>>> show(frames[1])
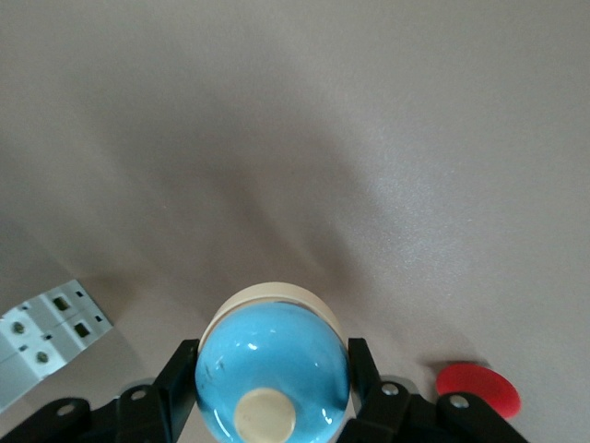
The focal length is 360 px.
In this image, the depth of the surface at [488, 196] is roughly 18.1 cm.
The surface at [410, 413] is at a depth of 10.6 cm.
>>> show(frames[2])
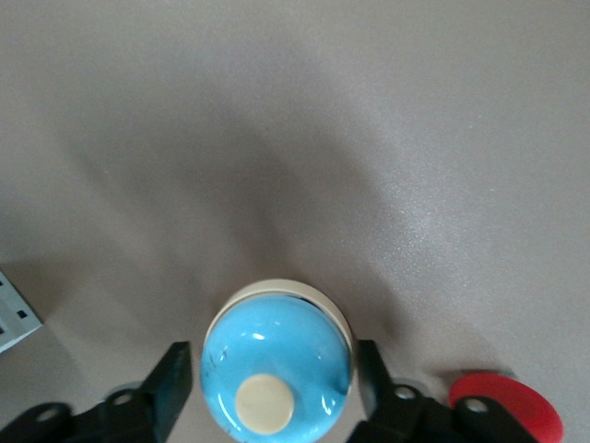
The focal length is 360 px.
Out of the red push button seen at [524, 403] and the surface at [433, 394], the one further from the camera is the surface at [433, 394].
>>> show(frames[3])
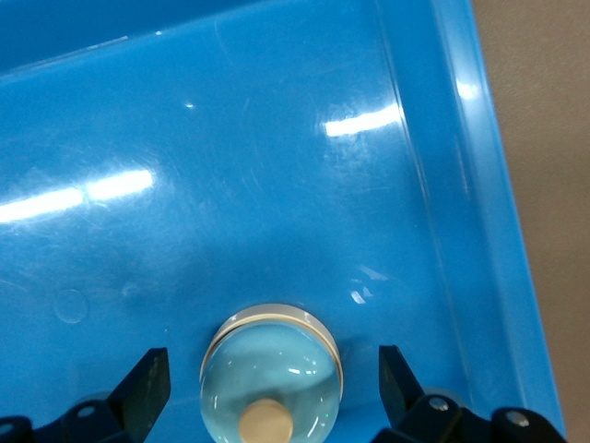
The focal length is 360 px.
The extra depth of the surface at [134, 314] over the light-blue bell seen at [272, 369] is 3.0 cm.
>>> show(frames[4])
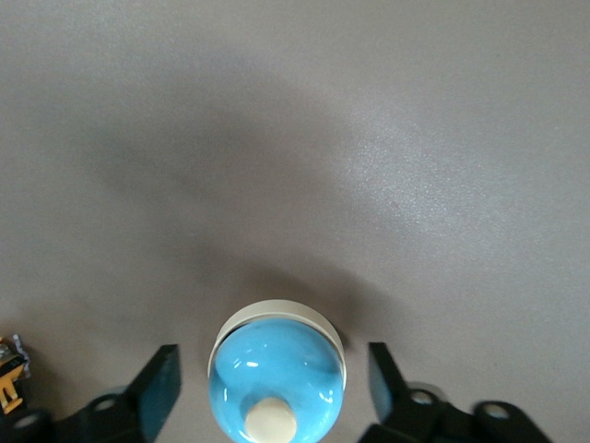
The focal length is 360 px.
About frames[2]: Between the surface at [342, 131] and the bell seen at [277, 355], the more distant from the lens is the surface at [342, 131].
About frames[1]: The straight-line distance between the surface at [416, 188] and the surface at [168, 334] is 15.9 cm.
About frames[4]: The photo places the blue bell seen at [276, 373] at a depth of 13.6 cm.
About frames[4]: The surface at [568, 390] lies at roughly 16.9 cm from the camera.
